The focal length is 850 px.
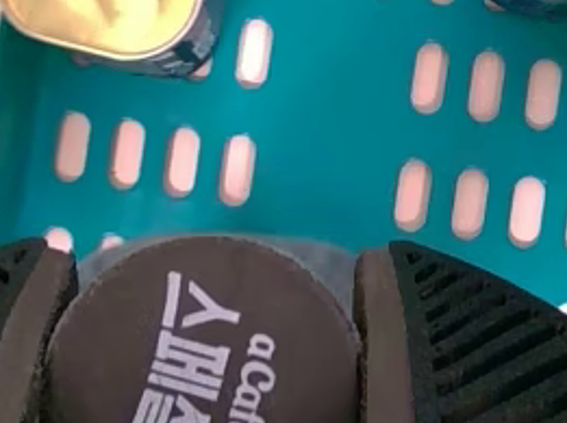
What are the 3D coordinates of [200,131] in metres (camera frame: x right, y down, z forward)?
(-0.026, -0.025, 0.267)

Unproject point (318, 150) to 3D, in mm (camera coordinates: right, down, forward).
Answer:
(11, -19, 267)

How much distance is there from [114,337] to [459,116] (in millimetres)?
188

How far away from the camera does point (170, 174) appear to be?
268mm

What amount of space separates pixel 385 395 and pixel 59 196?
0.644 feet

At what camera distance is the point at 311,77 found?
267mm

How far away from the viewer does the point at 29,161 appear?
26.8 centimetres

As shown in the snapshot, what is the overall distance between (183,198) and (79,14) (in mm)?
71

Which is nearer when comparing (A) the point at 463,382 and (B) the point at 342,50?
(A) the point at 463,382

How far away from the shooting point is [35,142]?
269 millimetres

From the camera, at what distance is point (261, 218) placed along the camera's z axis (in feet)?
0.878

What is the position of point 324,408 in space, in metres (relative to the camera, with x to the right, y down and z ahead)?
(0.005, 0.023, 0.099)

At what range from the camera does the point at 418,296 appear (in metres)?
0.111

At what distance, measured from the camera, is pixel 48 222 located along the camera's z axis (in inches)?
10.58

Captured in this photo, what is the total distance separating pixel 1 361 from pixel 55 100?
0.609ft

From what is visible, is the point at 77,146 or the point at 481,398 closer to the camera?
the point at 481,398

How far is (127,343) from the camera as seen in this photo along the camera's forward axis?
0.328 feet

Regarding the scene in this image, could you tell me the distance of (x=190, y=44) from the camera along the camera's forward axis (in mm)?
232

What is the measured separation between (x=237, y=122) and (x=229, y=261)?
16.7 cm
